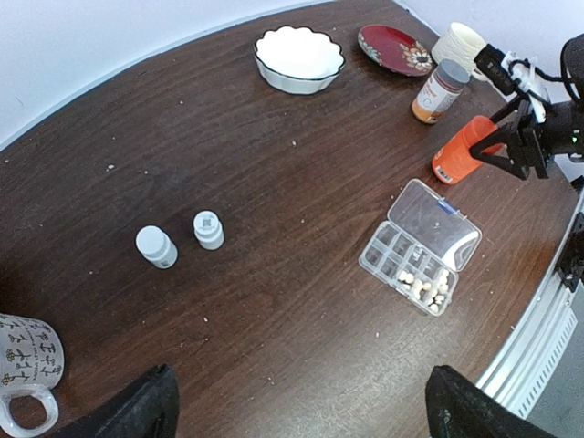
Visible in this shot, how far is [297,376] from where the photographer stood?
1.009 ft

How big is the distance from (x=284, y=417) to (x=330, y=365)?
7.8 centimetres

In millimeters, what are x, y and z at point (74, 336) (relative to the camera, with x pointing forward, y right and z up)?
(275, -262, -125)

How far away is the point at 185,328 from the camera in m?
0.305

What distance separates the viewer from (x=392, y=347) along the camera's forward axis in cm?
33.4

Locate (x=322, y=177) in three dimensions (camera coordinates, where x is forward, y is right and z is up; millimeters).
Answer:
(395, 28, 66)

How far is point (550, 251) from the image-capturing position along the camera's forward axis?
0.431m

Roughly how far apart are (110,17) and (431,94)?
0.514 metres

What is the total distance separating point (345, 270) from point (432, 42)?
578 millimetres

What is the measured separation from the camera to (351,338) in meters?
0.331

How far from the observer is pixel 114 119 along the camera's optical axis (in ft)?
1.234

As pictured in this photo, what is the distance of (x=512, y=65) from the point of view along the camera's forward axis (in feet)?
0.751

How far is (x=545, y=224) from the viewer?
449mm

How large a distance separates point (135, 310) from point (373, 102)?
45.2 cm

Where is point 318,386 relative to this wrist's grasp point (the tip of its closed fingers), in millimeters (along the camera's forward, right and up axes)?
(214, 18, -120)

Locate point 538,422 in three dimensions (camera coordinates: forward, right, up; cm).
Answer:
(32.0, 38.0, -30.9)

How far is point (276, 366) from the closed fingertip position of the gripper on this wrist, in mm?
237

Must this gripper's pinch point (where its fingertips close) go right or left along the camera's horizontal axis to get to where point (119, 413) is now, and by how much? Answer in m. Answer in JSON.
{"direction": "left", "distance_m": 0.049}

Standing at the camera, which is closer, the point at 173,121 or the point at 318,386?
the point at 318,386

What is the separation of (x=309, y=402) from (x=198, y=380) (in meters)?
0.123

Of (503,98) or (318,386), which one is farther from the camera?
(503,98)

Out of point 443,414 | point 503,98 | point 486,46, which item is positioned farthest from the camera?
point 503,98

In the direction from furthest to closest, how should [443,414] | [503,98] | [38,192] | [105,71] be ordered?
1. [503,98]
2. [105,71]
3. [38,192]
4. [443,414]

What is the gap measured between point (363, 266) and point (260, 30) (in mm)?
455

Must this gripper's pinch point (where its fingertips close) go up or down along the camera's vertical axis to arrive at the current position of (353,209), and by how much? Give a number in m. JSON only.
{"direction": "up", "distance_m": 0.077}

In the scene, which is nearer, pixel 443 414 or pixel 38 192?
pixel 443 414

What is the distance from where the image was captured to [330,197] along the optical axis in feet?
1.270
